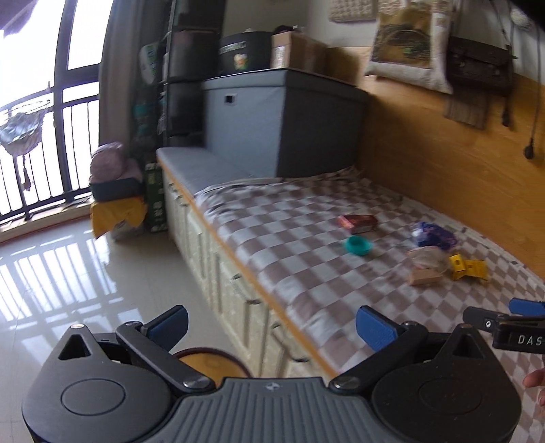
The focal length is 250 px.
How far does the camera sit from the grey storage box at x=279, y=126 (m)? 0.644 metres
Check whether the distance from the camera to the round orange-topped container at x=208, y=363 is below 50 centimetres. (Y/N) N
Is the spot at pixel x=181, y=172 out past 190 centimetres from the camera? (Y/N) N
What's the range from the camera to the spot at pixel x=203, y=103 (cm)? 107.5 centimetres
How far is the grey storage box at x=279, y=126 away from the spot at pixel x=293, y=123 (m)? 0.043 metres
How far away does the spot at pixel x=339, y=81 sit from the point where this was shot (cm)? 63.7 centimetres
